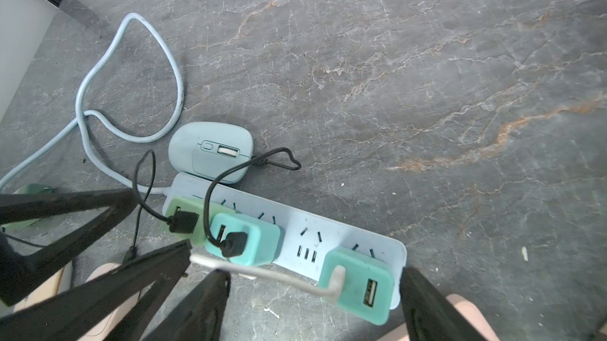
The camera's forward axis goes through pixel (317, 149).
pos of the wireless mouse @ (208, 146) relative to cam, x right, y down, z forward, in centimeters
-10.6, -0.2, 23.2

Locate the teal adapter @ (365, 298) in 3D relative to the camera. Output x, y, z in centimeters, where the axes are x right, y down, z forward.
2.8, 7.7, 12.6

